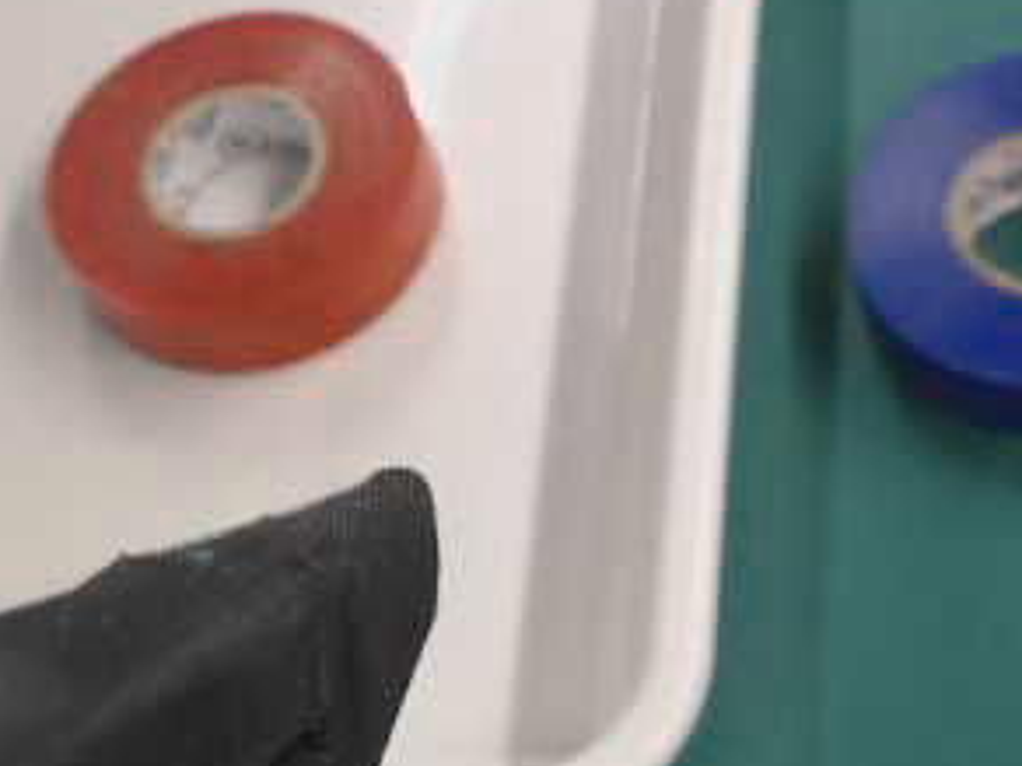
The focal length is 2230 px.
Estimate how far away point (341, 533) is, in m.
0.14
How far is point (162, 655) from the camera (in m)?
0.12
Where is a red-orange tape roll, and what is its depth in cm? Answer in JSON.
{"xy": [243, 194], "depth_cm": 44.8}
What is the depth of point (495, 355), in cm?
43.0
